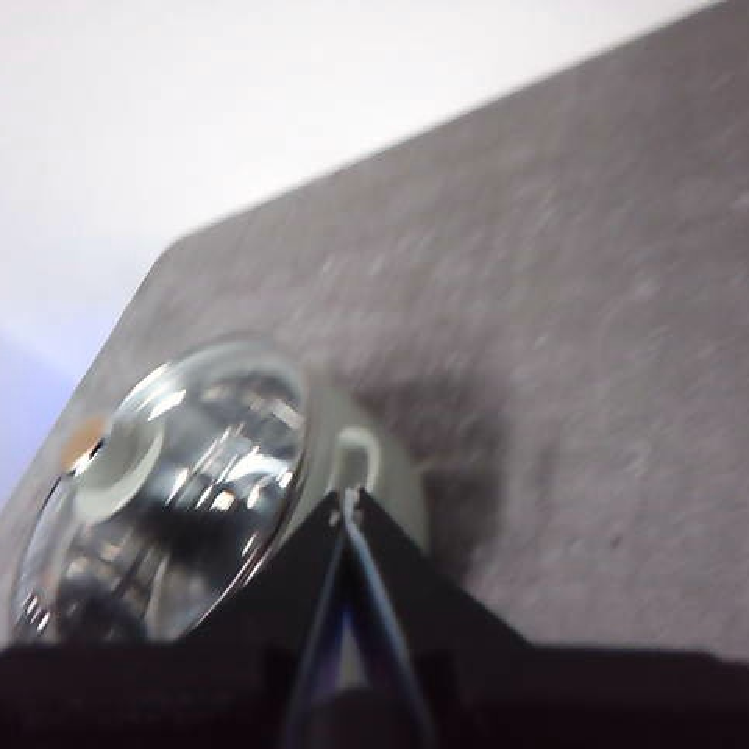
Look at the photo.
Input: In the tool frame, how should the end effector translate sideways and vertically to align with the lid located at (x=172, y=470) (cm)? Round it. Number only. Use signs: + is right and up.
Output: (-12, -17)
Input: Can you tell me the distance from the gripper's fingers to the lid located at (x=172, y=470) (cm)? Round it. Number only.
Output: 38
